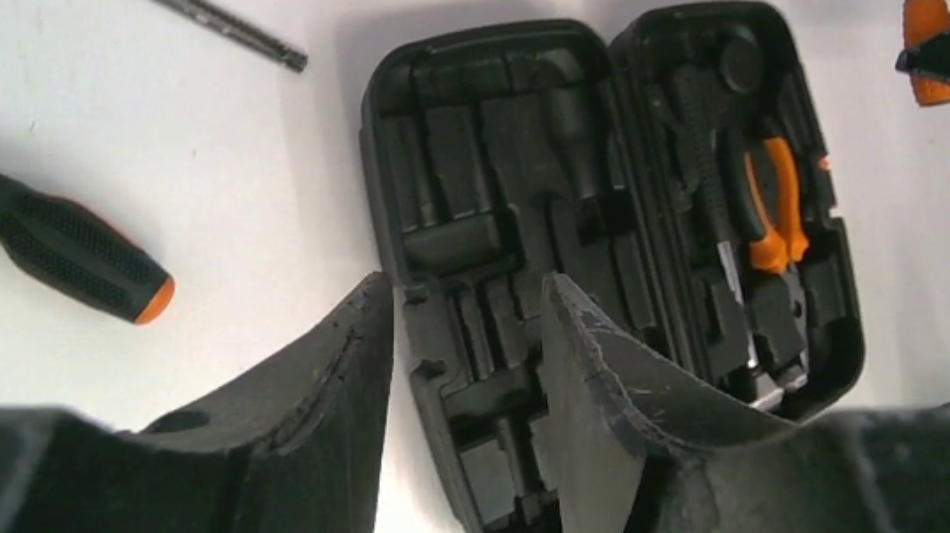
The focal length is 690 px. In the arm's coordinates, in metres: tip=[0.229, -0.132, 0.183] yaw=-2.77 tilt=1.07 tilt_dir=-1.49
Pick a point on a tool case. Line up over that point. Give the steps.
Tool case: pixel (528, 149)
Where the gripper would land: (288, 288)
Gap right in the image: about 0.110 m
Gap up in the image: about 0.068 m
Image right, in the arm's axes = (cos(yaw), sin(yaw)) = (cos(-2.77), sin(-2.77)) = (-0.932, -0.363)
Image up, in the arm's axes = (-sin(yaw), cos(yaw)) = (0.363, -0.932)
Move = gap right * image right + gap up * image up = 0.110 * (-0.932, -0.363) + 0.068 * (0.363, -0.932) = (-0.078, -0.103) m
Goal = tip + move = (0.229, -0.132) + (-0.078, -0.103) = (0.151, -0.235) m
Length of the move = sqrt((-0.078)^2 + (-0.103)^2) = 0.129 m
Lined up already (within 0.02 m)? 0.129 >= 0.02, so no
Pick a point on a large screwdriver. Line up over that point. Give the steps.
Large screwdriver: pixel (57, 242)
Where the gripper would land: (288, 288)
Gap right in the image: about -0.087 m
Gap up in the image: about 0.016 m
Image right, in the arm's axes = (cos(yaw), sin(yaw)) = (cos(-2.77), sin(-2.77)) = (-0.932, -0.363)
Image up, in the arm's axes = (-sin(yaw), cos(yaw)) = (0.363, -0.932)
Move = gap right * image right + gap up * image up = -0.087 * (-0.932, -0.363) + 0.016 * (0.363, -0.932) = (0.087, 0.017) m
Goal = tip + move = (0.229, -0.132) + (0.087, 0.017) = (0.316, -0.115) m
Length of the move = sqrt(0.087^2 + 0.017^2) = 0.089 m
Lined up already (within 0.02 m)? 0.089 >= 0.02, so no
